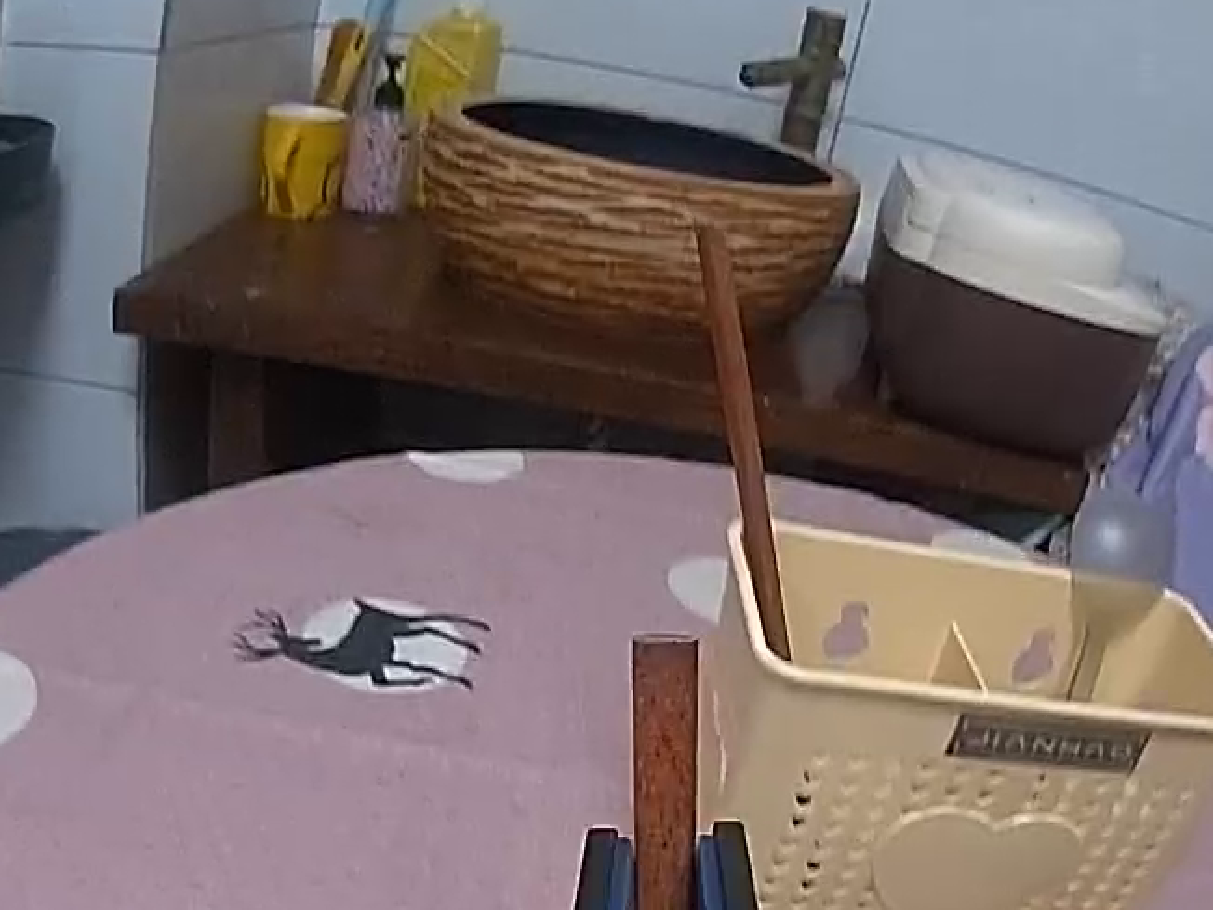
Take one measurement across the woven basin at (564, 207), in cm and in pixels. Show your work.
Physical span ≈ 34.7 cm
Opposite edges: (422, 185), (839, 255)
Span in pixels = √((839 − 422)² + (255 − 185)²) = 423 px
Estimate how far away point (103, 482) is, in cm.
96.2
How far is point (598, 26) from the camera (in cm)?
113.5
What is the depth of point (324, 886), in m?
0.358
